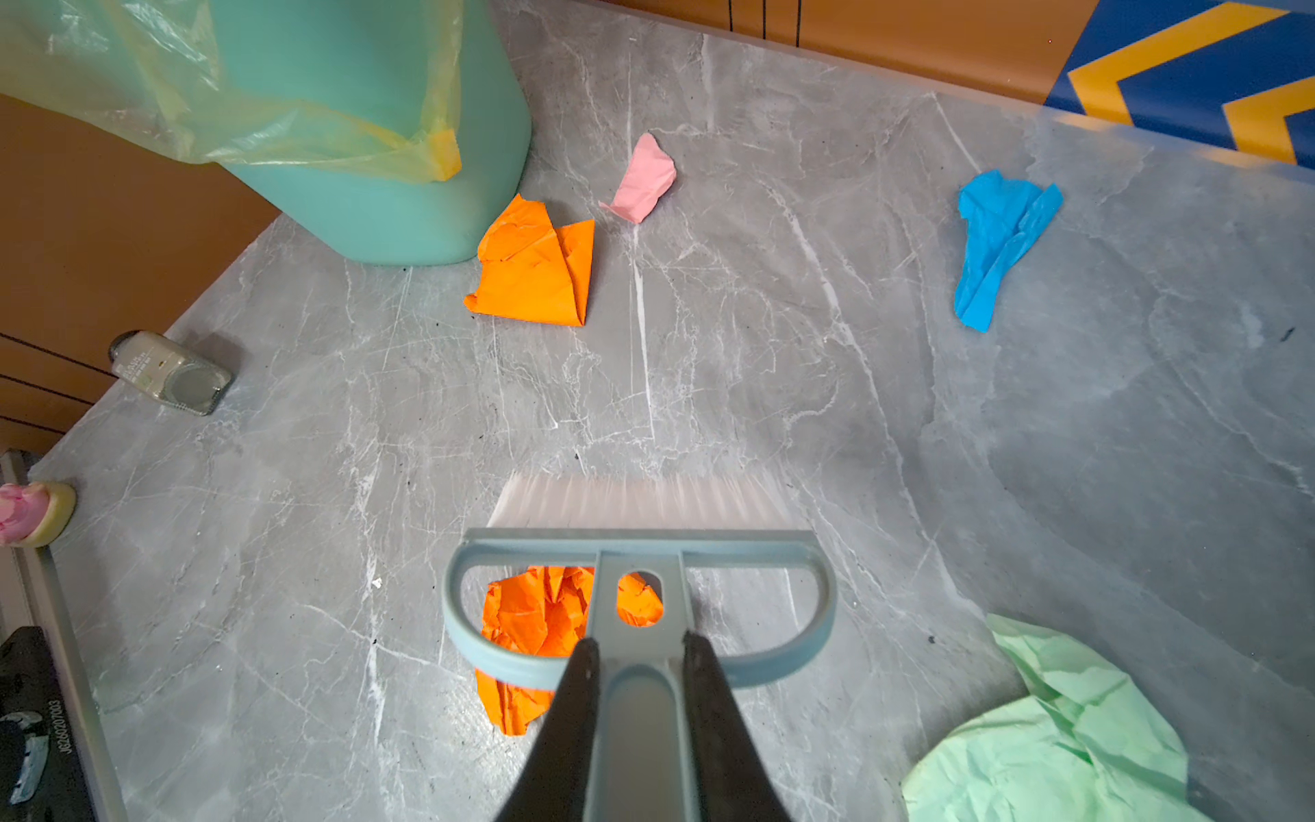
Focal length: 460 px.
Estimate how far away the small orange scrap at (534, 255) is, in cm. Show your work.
Real size ≈ 8.9 cm
Edges: (523, 319), (543, 204)
Size in pixels = √((543 - 523)² + (319 - 204)²) = 117 px
Distance from the camera = focal length × real size / size in pixels = 460 × 8.9 / 117 = 35.0 cm
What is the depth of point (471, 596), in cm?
28.8
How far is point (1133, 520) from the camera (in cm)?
22.1
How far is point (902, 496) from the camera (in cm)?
24.9
